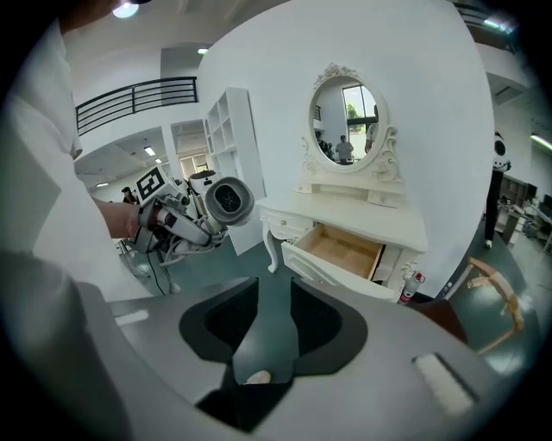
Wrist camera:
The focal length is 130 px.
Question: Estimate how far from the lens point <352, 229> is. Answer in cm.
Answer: Around 47.7 centimetres

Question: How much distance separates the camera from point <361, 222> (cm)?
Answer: Around 49.4 centimetres

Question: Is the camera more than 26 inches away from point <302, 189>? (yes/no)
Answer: Yes

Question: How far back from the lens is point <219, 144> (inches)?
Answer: Around 65.6 inches

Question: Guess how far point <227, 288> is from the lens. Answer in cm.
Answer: Around 7.5 centimetres

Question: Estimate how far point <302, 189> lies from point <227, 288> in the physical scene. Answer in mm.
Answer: Around 952 millimetres

